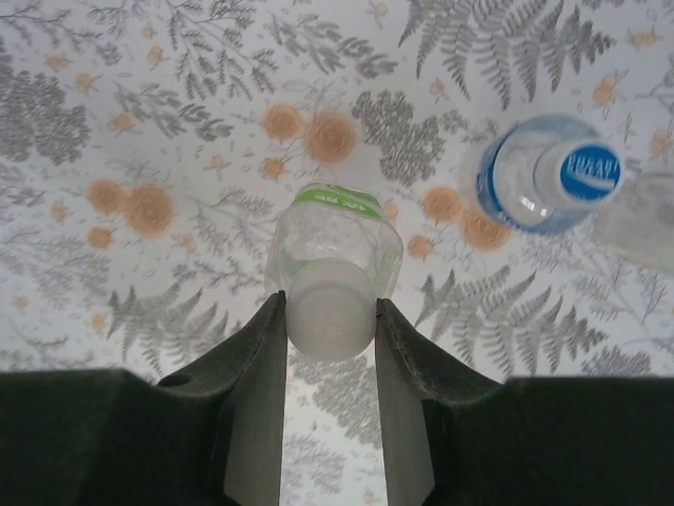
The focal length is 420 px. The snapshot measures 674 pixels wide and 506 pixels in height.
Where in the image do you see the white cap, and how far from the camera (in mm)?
(332, 302), 135 mm

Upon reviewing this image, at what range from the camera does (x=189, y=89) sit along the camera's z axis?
34.5cm

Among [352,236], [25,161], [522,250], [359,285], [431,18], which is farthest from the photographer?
[25,161]

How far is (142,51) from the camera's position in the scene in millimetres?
344

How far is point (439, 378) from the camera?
7.6 cm

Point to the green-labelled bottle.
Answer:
(335, 238)

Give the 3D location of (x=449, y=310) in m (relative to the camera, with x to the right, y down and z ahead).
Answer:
(0.094, 0.050, 0.353)

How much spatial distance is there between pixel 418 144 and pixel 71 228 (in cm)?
32.0

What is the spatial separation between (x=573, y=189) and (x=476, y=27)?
0.198 metres

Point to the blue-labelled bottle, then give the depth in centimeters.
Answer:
(511, 195), 21.7 centimeters

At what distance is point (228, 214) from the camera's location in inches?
14.15

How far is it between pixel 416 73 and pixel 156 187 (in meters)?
0.240

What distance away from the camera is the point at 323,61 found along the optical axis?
33.0cm

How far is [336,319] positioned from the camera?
136 millimetres

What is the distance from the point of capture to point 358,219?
0.169m

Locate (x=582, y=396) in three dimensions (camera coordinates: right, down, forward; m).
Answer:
(0.020, 0.012, 0.034)

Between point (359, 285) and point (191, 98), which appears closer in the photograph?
point (359, 285)

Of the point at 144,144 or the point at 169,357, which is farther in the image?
the point at 169,357

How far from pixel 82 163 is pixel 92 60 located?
0.088 metres

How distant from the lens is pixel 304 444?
0.390 m
